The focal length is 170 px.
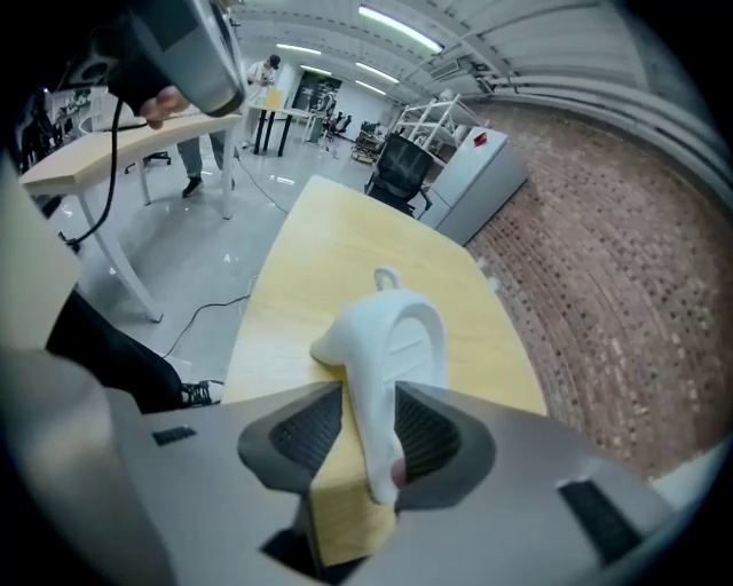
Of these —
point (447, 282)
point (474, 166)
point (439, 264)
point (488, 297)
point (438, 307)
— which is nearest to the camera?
point (438, 307)

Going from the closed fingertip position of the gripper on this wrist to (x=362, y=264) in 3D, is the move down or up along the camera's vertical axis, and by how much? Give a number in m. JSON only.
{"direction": "up", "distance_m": 0.095}

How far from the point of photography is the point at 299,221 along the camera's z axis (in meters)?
0.232

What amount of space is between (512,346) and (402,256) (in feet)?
1.082

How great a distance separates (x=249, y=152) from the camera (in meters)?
1.767

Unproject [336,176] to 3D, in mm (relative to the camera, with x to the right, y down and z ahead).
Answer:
(-523, -1907, 2434)

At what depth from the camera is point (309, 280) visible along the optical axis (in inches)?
7.13

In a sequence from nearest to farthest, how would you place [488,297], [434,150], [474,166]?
[488,297] < [474,166] < [434,150]

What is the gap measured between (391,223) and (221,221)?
4.381 feet

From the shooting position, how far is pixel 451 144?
2161mm

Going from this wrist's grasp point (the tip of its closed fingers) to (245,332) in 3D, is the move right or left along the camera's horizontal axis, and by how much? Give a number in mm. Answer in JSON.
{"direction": "left", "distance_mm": 93}

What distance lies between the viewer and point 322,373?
0.132 metres

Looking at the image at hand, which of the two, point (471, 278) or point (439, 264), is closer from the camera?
point (439, 264)

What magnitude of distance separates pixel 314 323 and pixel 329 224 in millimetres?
173

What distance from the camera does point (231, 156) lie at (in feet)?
2.463

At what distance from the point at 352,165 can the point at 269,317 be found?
431.4cm

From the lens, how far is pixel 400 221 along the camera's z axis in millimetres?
413

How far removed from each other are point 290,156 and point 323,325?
3.342 metres

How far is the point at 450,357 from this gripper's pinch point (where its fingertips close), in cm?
15.2

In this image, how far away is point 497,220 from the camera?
4.856ft

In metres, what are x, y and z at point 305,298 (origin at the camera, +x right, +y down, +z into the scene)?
(-0.063, 0.003, 0.167)

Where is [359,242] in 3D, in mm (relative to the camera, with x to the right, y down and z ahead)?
(-15, -84, 265)

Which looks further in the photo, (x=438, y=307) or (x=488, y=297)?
(x=488, y=297)

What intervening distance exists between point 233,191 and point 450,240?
1.829 meters

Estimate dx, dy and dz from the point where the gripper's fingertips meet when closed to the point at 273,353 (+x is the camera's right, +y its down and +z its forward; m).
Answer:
(-0.069, -0.007, 0.017)

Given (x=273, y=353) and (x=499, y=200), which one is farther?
(x=499, y=200)

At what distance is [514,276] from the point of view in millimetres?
1265
